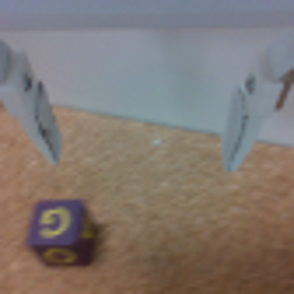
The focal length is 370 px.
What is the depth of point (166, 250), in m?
0.263
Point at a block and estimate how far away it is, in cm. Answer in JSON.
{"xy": [61, 232], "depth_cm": 24.2}
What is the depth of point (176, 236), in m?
0.268
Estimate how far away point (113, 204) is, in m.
0.292
